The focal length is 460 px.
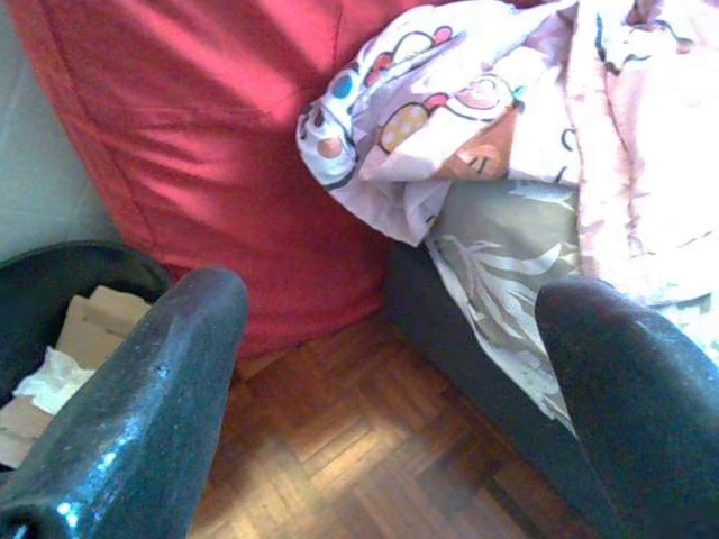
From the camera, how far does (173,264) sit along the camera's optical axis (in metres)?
0.628

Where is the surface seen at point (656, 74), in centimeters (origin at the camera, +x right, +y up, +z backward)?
(30.8, 20.2, -47.6)

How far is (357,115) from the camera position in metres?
0.552

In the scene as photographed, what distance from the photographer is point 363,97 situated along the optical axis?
54.7 cm

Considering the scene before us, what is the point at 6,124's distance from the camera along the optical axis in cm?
52.1

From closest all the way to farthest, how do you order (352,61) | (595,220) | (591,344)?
1. (591,344)
2. (595,220)
3. (352,61)

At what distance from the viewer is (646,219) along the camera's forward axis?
1.425ft

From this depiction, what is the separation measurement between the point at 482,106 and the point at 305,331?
500 millimetres

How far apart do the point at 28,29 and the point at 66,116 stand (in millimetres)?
90

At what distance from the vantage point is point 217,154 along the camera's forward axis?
1.742 ft

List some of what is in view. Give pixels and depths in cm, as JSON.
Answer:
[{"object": "parquet floor", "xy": [337, 449], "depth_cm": 74.1}]

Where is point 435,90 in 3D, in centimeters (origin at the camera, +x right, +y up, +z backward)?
(8.4, 20.5, -52.8)

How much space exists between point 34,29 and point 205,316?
44.0 cm

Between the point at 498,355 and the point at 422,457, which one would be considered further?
the point at 422,457

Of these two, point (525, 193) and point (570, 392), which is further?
point (525, 193)

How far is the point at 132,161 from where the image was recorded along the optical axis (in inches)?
19.63

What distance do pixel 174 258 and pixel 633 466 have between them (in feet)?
2.065

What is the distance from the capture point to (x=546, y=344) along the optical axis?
10.1 cm
